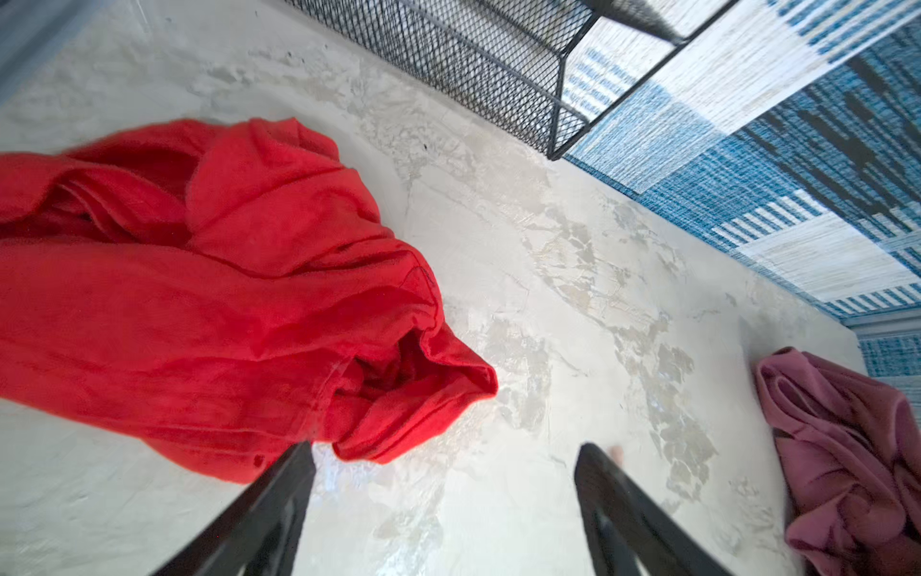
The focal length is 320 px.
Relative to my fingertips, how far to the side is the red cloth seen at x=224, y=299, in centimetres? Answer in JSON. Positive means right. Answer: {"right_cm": -10.1}
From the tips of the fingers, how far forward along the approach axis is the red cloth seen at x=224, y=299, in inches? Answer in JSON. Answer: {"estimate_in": 2.8}
